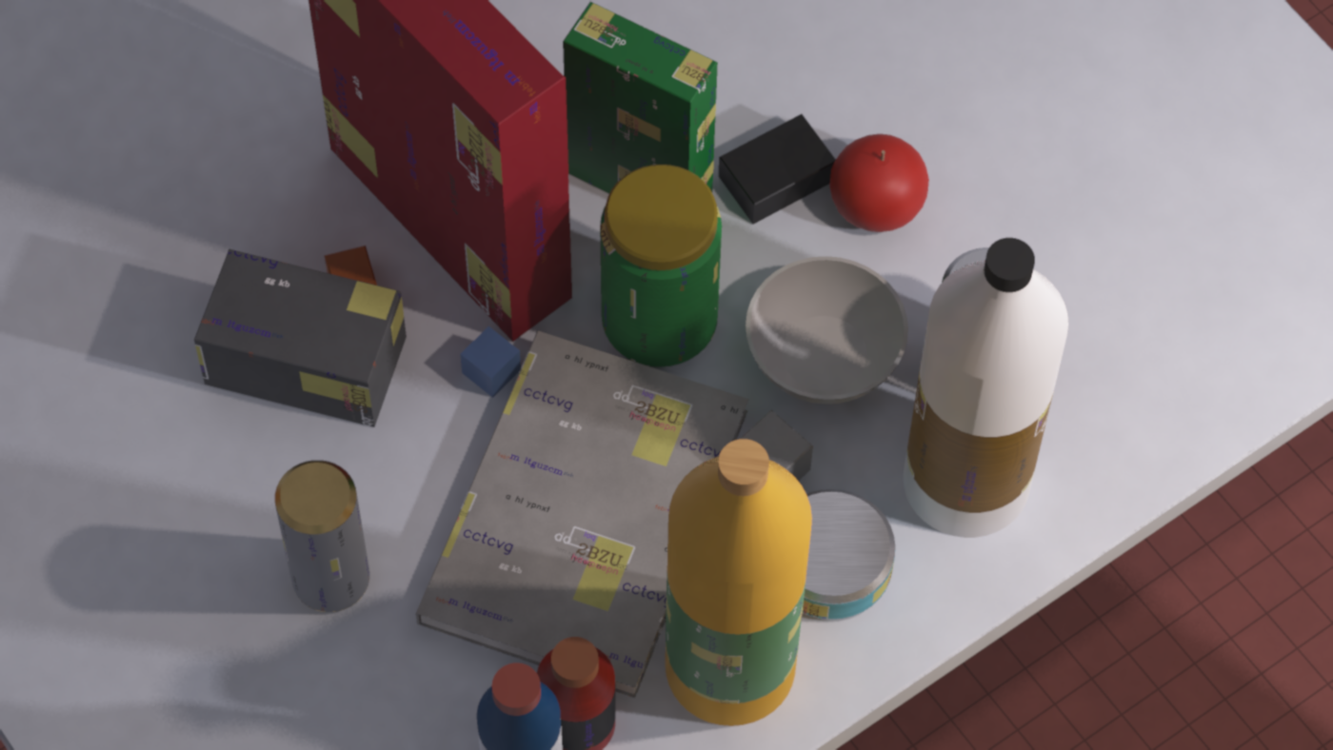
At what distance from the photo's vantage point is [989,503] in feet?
7.560

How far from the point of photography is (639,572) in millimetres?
2315

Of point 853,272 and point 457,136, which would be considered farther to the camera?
point 853,272

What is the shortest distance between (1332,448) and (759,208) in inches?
38.75

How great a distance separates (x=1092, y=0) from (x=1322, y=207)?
9.29 inches

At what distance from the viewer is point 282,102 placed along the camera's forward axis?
8.225 feet

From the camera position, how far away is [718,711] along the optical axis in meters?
2.264

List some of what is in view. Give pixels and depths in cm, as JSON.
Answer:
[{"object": "can", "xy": [323, 535], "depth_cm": 220.7}, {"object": "bottle", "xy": [984, 392], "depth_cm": 215.9}]

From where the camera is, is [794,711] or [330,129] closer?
[794,711]

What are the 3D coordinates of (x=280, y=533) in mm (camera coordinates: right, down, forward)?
(-264, 109, 2347)

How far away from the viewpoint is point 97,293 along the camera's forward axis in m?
2.432

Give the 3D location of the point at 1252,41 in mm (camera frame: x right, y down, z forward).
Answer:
(434, -247, 2539)

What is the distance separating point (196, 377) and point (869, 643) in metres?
0.508

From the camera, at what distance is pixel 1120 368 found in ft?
7.912

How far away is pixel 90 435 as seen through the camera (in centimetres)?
238.0

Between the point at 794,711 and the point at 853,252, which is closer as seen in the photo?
the point at 794,711

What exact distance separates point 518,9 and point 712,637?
0.600 m

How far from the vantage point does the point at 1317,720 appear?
122.26 inches
